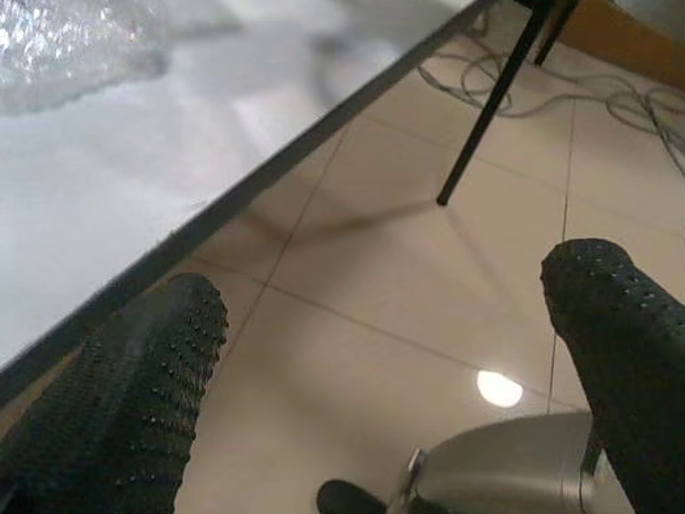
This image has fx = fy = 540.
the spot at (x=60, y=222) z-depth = 15.6 centimeters
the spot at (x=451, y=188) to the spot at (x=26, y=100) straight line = 100.5 centimeters
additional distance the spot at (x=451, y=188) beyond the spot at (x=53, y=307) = 97.6 centimeters
